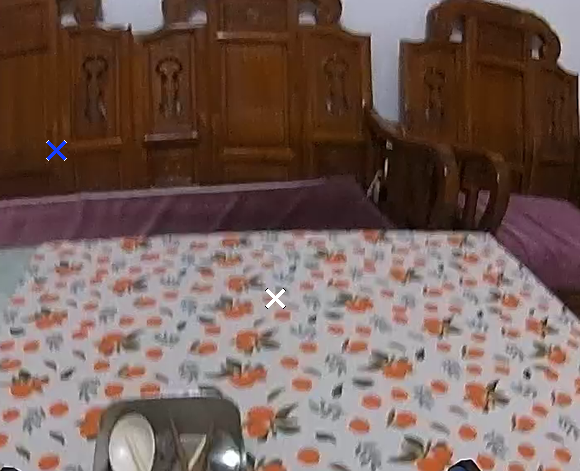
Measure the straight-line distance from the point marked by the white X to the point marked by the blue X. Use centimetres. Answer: 101.2 cm
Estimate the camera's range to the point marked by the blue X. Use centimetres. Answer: 137.3 cm
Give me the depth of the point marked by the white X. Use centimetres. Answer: 68.8 cm
